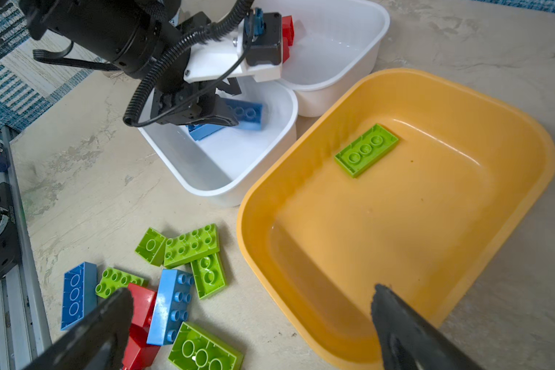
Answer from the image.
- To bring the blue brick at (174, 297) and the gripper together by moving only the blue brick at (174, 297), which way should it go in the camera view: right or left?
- Right.
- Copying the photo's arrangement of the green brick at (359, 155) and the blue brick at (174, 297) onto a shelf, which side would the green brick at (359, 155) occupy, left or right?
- Right.
